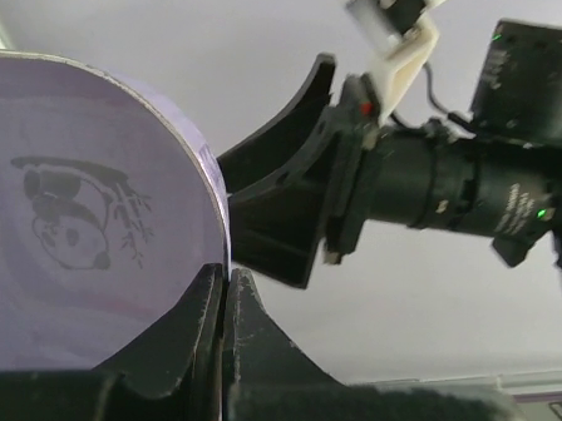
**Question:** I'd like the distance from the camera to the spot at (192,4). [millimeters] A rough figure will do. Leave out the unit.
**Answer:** 448

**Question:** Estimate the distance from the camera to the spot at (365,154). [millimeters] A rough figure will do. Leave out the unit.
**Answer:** 238

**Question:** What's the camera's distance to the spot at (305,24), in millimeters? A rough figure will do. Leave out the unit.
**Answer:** 457

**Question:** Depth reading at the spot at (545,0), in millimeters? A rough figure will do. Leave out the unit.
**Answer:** 429

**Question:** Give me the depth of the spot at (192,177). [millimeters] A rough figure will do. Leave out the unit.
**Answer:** 156

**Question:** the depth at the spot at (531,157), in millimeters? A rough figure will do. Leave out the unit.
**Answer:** 270

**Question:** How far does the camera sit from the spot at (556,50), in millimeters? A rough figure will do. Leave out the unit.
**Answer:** 242

